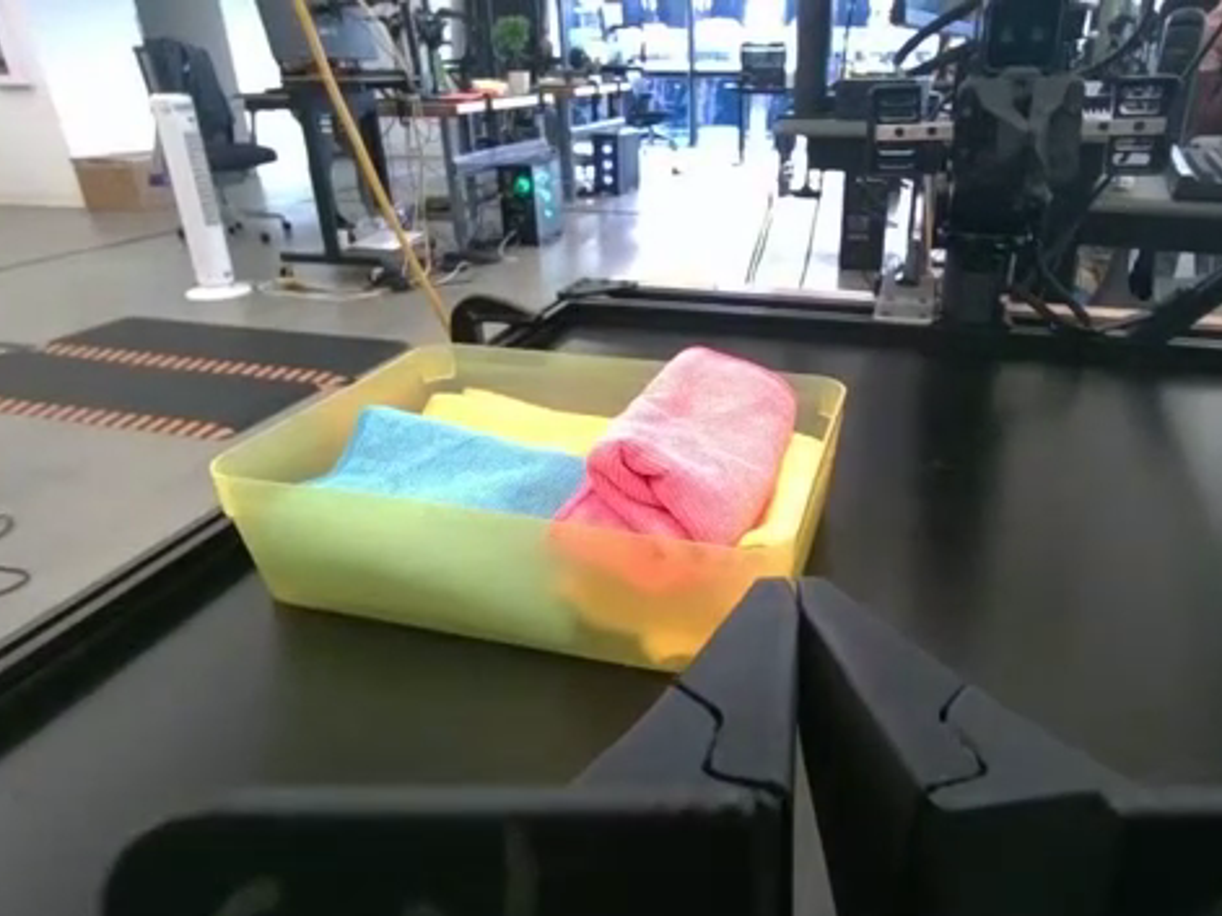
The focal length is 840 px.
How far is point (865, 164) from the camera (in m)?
0.545
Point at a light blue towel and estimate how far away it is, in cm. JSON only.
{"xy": [419, 458], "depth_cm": 40.0}
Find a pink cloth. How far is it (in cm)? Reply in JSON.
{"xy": [691, 450], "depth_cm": 34.5}
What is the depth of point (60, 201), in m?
5.220
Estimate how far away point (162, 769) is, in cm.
29.1
